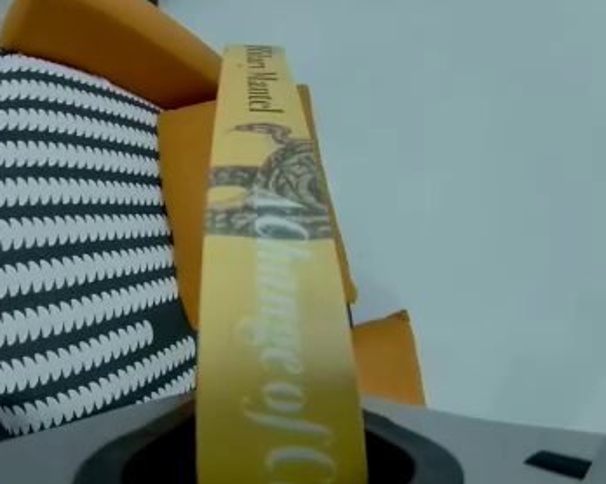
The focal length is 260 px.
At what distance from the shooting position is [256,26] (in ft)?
2.43

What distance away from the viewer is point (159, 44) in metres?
0.39

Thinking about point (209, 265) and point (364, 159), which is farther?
point (364, 159)

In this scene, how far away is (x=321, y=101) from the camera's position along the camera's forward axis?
688 mm

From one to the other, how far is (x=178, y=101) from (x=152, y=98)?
63 millimetres

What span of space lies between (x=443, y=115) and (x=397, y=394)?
0.65 m

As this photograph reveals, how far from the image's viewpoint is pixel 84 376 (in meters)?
0.27

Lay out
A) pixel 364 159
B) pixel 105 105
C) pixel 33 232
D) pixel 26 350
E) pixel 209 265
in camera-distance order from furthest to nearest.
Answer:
1. pixel 364 159
2. pixel 105 105
3. pixel 33 232
4. pixel 26 350
5. pixel 209 265

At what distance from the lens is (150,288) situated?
16.34 inches

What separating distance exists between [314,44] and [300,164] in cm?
79.9

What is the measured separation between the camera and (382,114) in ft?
2.10

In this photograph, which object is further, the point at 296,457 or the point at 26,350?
the point at 26,350

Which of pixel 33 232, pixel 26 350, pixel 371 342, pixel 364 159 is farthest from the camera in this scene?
pixel 364 159

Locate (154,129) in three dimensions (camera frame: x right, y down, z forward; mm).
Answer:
(-322, -259, 507)

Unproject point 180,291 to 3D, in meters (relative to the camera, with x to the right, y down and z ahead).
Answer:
(-0.236, 0.095, 0.465)

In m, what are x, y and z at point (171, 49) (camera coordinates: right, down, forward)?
(-0.242, -0.388, 0.418)

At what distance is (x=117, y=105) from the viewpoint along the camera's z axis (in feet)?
1.39

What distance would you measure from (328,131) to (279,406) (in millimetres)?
711

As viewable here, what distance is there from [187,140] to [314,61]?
45.7cm

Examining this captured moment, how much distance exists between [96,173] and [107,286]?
19.7 cm

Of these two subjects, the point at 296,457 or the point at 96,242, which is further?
the point at 96,242

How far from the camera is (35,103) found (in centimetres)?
26.7

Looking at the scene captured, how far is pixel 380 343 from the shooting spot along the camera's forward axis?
1.802 ft
